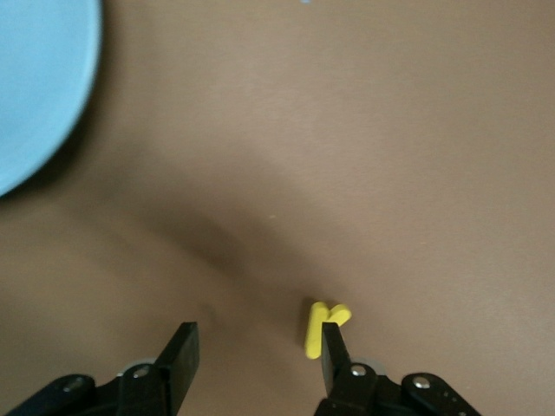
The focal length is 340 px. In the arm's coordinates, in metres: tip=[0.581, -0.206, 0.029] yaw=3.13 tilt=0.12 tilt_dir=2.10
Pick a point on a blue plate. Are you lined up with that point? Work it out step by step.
Blue plate: at (48, 36)
Spot straight below the gripper: (258, 302)
Gap right in the image ≈ -0.099 m
Gap up in the image ≈ 0.149 m
Image right, in the arm's axes = (cos(yaw), sin(yaw)) = (cos(3.13), sin(3.13)) = (-1.000, 0.012)
Image up, in the arm's axes = (-sin(yaw), cos(yaw)) = (-0.012, -1.000)
Move = gap right × image right + gap up × image up = -0.099 × (-1.000, 0.012) + 0.149 × (-0.012, -1.000) = (0.097, -0.150) m
New position = tip + move = (0.581, -0.206) + (0.097, -0.150) = (0.678, -0.356) m
Length of the move = √(0.097² + (-0.150)²) = 0.179 m
Lined up (within 0.02 m)? 0.179 ≥ 0.02, so no
